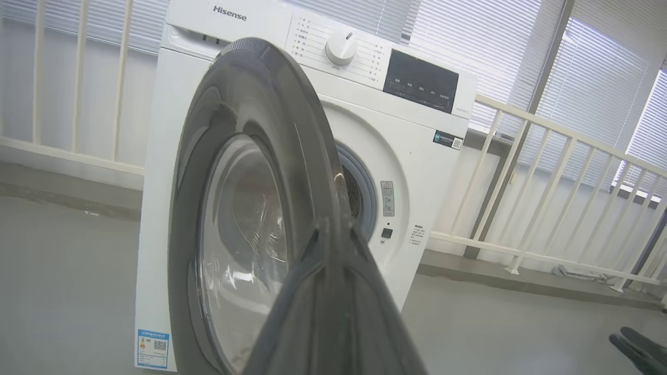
Q: I wonder if pixel column 63, row 359 is further away from the camera than pixel column 112, row 228.
A: No.
Q: In three-dimensional space, how far apart are pixel column 63, row 359 and pixel column 85, row 78 in m? A rough figure will do. Number only.
A: 1.4
Q: In this picture, how far from the camera is pixel column 365, row 75 in m? A rough figure will do. Number only.
A: 0.5
